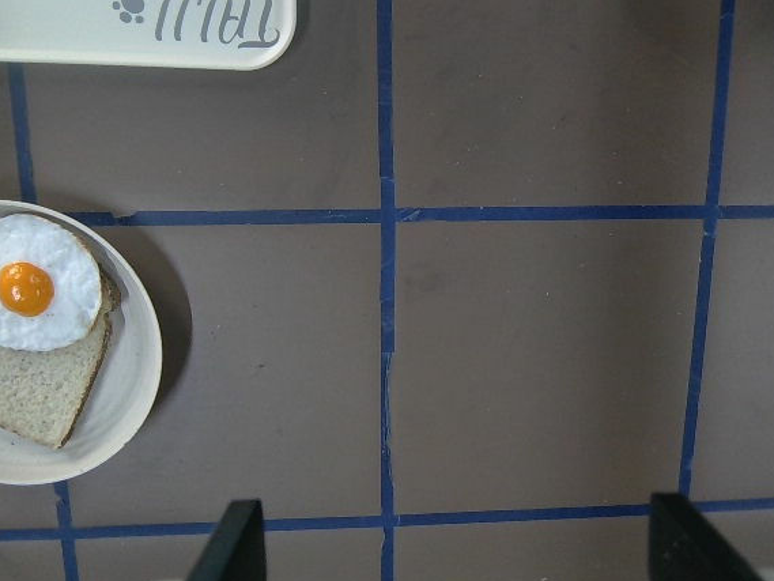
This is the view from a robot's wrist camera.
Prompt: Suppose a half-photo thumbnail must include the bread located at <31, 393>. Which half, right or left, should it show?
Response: left

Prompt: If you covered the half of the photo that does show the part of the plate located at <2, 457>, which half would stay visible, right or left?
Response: right

